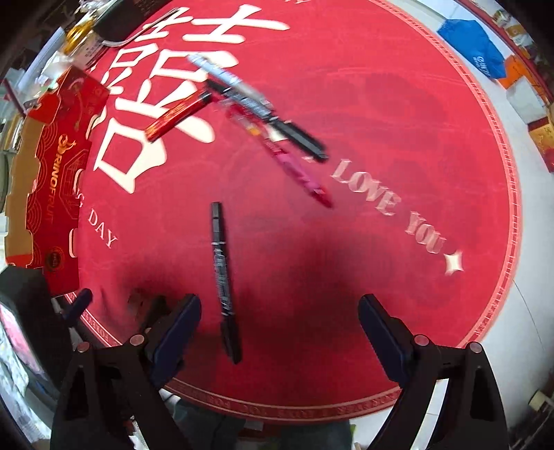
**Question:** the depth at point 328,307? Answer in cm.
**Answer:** 16.1

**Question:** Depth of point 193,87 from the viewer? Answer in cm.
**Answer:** 16.6

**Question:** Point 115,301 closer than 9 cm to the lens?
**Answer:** no

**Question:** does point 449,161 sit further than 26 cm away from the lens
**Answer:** no

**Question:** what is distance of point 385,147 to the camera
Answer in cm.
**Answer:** 15.1

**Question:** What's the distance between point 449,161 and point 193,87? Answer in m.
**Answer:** 0.262

